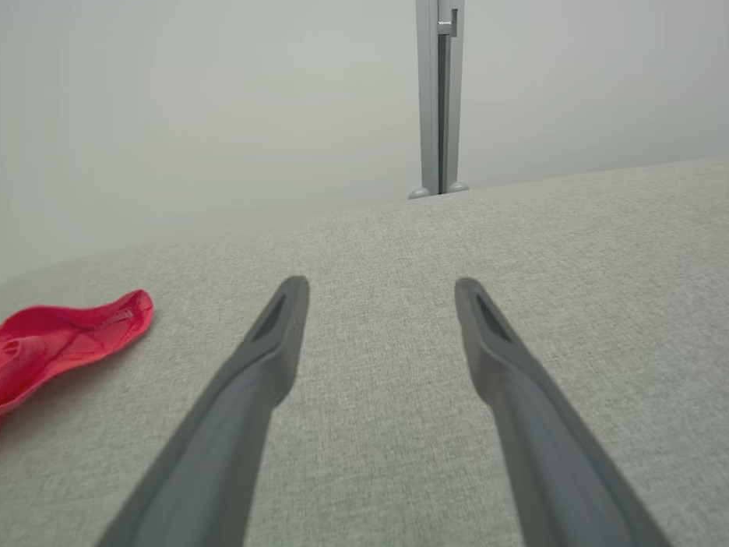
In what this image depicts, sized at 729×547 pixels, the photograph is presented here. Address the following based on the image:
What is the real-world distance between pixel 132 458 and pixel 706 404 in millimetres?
253

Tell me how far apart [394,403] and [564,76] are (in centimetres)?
60.2

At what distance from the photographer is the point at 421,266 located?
10.03 inches

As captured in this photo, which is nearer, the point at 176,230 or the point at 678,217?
the point at 678,217

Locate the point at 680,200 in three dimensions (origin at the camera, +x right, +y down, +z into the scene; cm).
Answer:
(25.4, -5.9, 28.1)

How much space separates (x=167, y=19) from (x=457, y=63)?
1.281 ft

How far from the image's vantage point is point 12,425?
7.95 inches

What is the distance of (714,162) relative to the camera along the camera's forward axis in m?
0.33

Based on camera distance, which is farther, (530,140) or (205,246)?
(530,140)

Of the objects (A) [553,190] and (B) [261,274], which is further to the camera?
(A) [553,190]

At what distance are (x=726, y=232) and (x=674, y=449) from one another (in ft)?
0.62

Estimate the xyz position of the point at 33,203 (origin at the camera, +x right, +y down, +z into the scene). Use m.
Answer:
(-0.512, -0.108, 0.601)

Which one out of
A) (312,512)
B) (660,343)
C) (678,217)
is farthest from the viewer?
(678,217)

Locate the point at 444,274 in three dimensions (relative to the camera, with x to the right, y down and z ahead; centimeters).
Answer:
(5.2, 0.1, 24.4)

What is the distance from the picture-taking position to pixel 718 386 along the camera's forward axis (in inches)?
6.11

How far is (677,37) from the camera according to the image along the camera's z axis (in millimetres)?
522

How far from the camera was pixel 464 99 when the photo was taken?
0.57 meters

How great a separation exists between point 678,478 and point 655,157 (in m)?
0.71

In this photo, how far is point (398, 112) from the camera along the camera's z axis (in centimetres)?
56.5

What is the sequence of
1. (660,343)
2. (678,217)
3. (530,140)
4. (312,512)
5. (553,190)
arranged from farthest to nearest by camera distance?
(530,140) → (553,190) → (678,217) → (660,343) → (312,512)

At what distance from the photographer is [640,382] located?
16.3 centimetres

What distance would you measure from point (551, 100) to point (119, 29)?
2.023 ft

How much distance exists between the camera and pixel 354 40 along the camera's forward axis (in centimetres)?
50.6
